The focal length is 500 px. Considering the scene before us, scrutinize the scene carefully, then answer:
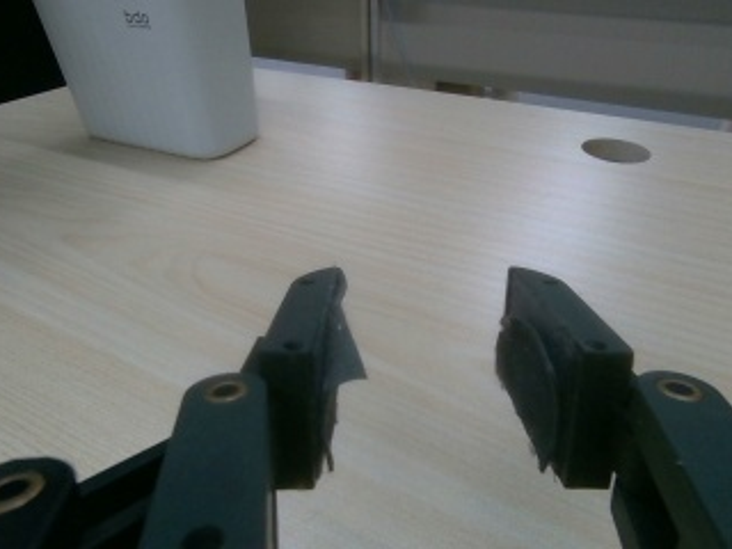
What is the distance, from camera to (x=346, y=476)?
0.16 m

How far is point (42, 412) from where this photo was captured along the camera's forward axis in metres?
0.18

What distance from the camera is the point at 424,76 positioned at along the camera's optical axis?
1.66 meters

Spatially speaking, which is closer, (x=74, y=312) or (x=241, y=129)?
(x=74, y=312)

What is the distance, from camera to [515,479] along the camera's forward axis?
159 mm

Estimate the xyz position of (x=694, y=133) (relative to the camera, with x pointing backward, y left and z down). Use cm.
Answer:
(-40.1, -27.2, -11.7)

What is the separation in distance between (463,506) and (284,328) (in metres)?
0.10

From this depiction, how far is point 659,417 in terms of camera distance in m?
0.06

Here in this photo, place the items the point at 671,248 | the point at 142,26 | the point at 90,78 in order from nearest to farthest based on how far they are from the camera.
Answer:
1. the point at 671,248
2. the point at 142,26
3. the point at 90,78

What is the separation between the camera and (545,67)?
4.806 feet

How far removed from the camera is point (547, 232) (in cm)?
28.1

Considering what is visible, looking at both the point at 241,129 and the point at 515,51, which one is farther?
the point at 515,51

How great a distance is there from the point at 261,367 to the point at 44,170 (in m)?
0.36

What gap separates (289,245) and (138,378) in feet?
0.35

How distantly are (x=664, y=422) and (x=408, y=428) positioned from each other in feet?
0.40

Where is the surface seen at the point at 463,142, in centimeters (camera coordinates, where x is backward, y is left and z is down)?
(-38.8, -7.7, -10.3)

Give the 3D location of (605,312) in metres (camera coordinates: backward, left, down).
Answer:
(-0.223, -0.109, 0.017)

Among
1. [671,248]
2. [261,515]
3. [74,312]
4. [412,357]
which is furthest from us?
[671,248]

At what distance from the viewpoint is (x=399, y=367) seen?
20.0 cm

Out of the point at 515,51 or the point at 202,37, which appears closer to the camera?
the point at 202,37

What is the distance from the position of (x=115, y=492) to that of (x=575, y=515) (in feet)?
0.45

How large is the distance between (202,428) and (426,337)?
0.520ft

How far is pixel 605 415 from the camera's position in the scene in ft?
0.24
